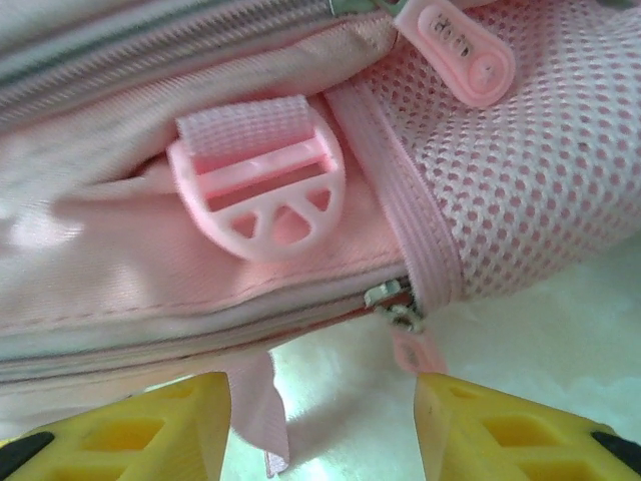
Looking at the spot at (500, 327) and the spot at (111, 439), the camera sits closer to the spot at (111, 439).
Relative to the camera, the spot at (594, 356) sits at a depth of 16 centimetres.
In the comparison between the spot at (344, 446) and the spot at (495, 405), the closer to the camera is the spot at (495, 405).
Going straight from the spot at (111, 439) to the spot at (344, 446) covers 16 centimetres.
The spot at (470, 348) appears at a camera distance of 19 centimetres.
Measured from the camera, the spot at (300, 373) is 23 centimetres away.
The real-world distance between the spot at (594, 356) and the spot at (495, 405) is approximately 12 centimetres.
